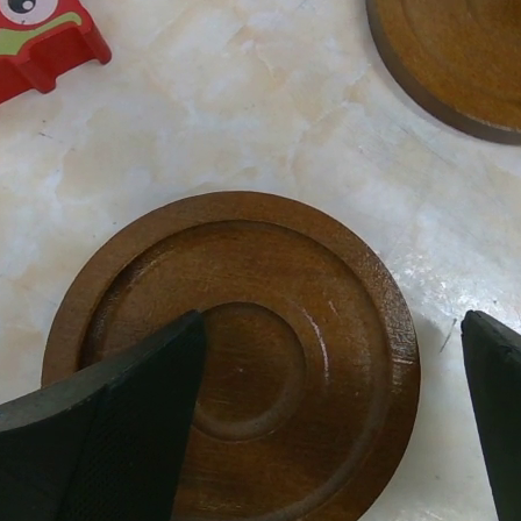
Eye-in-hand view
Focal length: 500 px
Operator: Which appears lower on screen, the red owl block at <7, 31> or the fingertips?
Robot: the fingertips
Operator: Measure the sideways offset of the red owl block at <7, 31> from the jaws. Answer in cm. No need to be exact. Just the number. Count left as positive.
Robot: 10
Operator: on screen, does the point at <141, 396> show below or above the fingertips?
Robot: below
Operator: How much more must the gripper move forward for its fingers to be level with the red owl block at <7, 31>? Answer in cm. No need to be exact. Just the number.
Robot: 7
